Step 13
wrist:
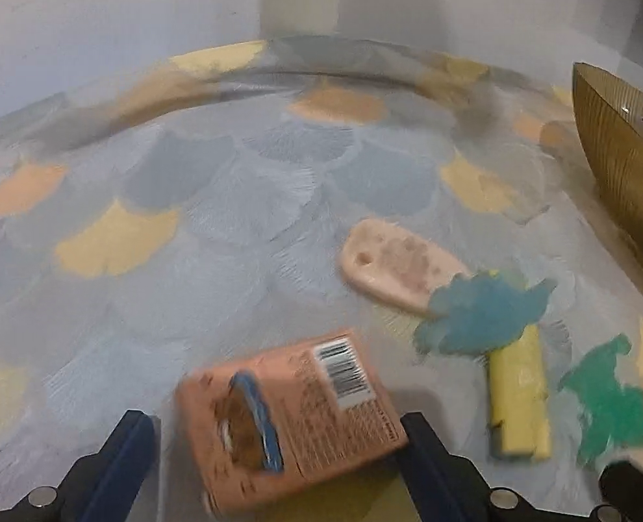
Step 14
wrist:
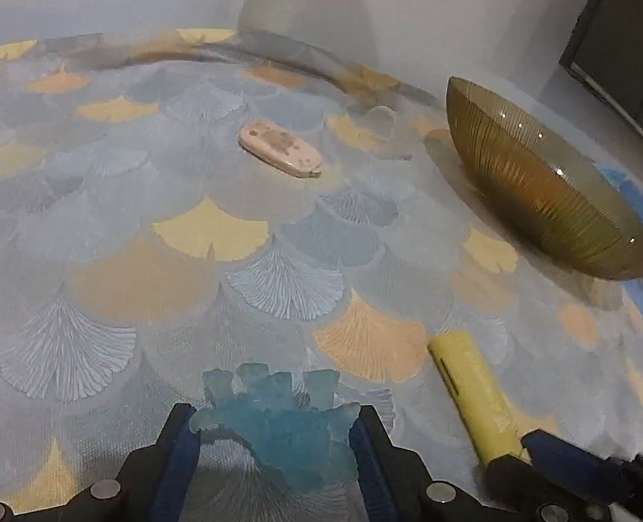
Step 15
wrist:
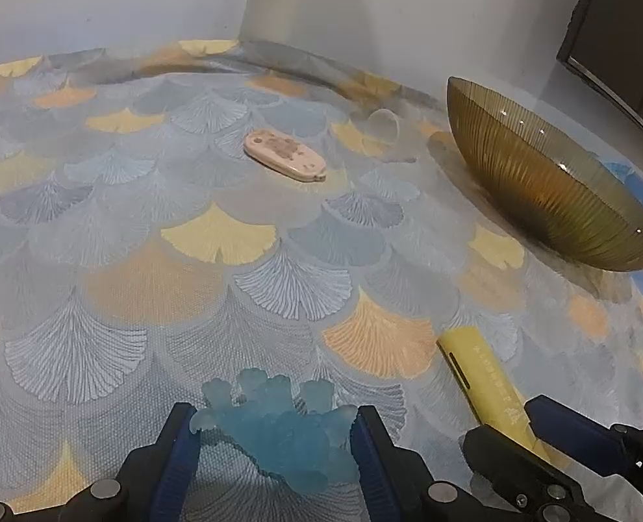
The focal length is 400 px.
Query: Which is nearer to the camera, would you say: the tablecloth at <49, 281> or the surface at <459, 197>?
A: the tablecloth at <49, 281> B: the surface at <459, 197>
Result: A
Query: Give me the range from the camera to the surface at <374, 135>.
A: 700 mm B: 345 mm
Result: B
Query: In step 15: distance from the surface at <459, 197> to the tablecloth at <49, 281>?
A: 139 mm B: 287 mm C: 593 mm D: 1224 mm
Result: B
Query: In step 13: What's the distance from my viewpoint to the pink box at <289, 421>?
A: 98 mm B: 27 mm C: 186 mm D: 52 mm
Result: A
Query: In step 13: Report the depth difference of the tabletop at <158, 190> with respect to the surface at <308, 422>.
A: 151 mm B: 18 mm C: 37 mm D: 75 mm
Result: D
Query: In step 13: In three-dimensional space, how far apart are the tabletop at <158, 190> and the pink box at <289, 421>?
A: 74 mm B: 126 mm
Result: B
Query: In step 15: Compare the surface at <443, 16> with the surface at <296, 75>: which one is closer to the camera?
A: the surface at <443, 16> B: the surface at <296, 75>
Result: B
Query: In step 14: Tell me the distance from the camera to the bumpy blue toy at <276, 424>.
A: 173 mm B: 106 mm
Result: B
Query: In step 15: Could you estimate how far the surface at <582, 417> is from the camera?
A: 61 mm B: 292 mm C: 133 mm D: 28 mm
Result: C
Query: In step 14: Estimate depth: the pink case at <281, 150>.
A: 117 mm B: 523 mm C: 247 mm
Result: C
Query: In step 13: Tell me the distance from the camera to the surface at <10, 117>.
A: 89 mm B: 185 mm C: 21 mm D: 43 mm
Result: B
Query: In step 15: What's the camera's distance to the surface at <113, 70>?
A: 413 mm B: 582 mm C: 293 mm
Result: C
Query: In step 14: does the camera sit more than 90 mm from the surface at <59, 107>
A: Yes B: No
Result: A
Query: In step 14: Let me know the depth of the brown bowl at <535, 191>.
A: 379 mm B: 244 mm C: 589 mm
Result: B
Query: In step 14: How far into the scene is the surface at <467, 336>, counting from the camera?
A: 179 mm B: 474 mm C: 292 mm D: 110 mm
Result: A
